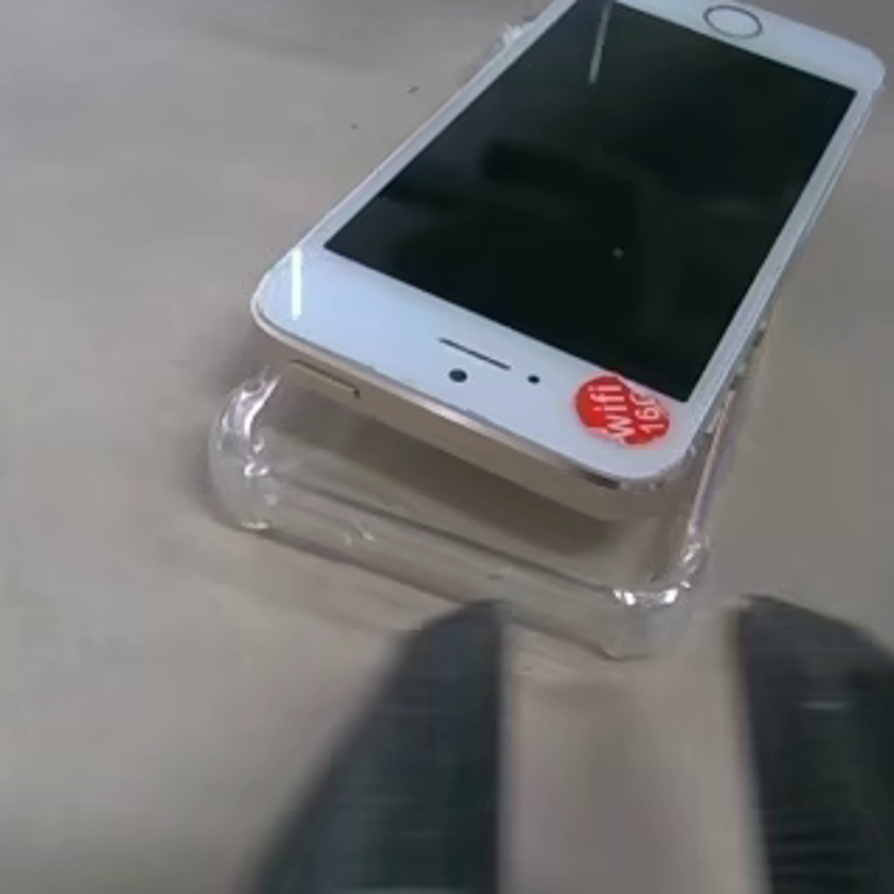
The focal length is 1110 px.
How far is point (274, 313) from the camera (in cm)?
11.7
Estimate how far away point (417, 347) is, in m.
0.118
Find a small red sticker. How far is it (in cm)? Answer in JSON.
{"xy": [614, 409], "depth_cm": 11.8}
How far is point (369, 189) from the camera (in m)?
0.134
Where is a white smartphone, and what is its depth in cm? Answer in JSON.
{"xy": [541, 290], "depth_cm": 12.8}
